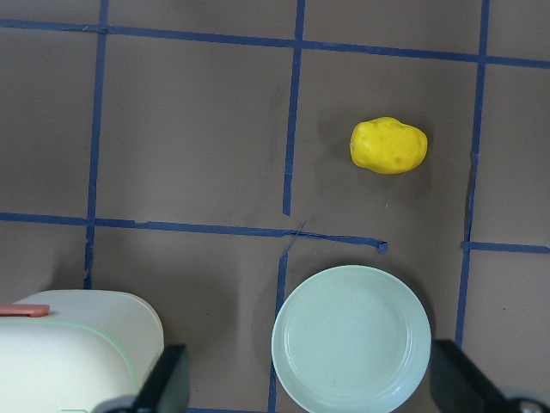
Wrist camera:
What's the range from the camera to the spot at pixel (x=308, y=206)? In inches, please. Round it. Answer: ~20 inches
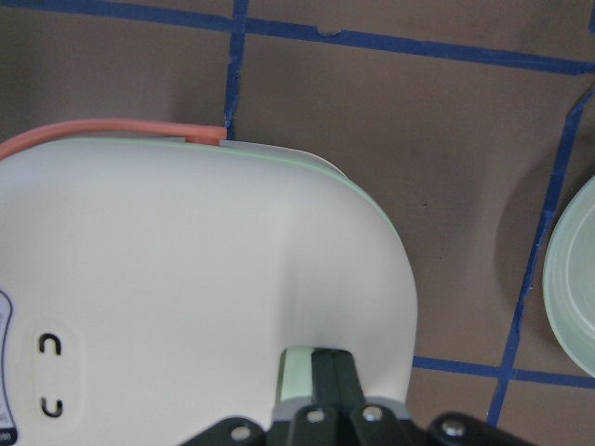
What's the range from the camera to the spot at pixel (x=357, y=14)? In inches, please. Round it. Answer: ~12 inches
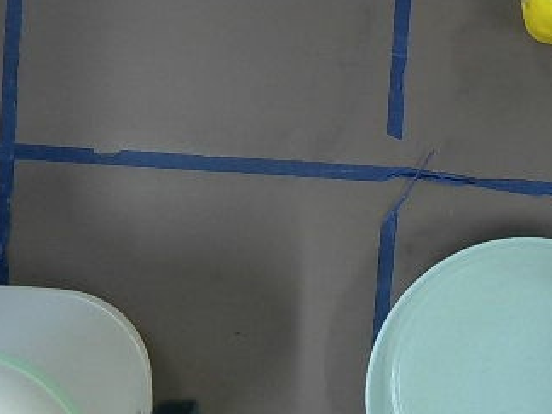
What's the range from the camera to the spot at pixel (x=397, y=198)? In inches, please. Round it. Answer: ~20 inches
